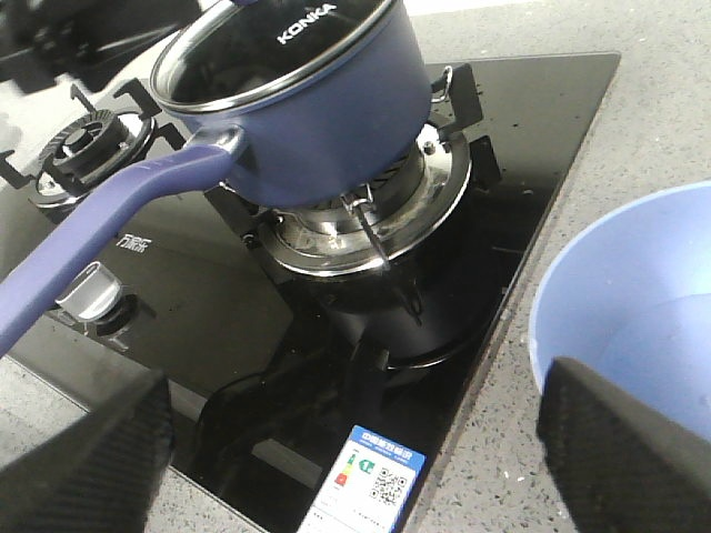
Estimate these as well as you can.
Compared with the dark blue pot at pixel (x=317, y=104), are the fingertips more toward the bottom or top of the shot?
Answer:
The fingertips are closer to the bottom edge than the dark blue pot at pixel (x=317, y=104).
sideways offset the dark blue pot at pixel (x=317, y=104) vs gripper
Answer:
From here, 20 millimetres left.
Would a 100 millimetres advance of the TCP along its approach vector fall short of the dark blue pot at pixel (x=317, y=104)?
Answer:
Yes.
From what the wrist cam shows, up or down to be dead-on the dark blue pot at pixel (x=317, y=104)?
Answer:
Camera frame says up.
